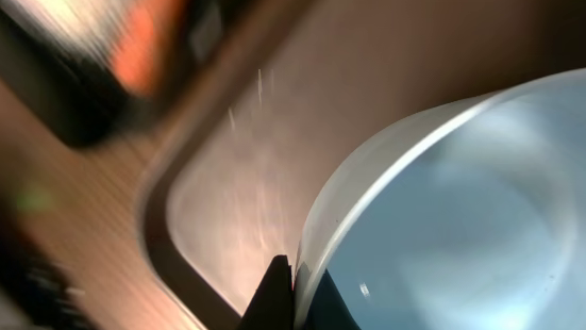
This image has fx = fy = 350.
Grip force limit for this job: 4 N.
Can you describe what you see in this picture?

A blurry close-up shows a pale, bowl-like object by the dark tips of your gripper, with a dark-rimmed, tray-like item behind it and a blurred black and orange object at the upper left.

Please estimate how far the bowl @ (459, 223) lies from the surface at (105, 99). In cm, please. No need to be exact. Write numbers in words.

twenty-two centimetres

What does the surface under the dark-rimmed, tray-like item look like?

It looks like a brown, wood-coloured surface.

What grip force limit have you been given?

My grip force limit is 4 N.

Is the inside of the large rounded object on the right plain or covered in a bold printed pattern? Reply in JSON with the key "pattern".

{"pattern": "plain"}

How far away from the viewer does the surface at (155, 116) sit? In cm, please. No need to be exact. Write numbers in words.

twenty-one centimetres

